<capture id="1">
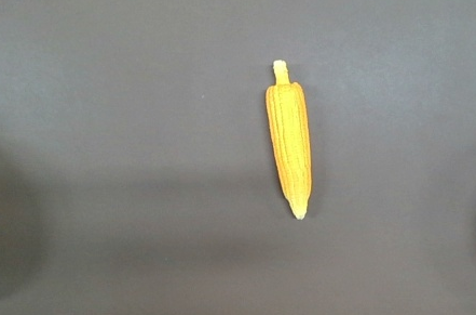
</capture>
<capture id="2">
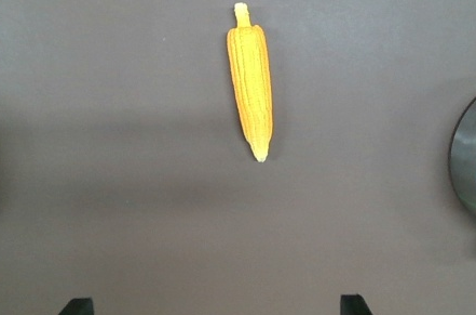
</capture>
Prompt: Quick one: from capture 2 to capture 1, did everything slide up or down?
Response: Down.

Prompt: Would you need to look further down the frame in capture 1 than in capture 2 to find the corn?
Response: Yes.

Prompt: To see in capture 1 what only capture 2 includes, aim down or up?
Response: Down.

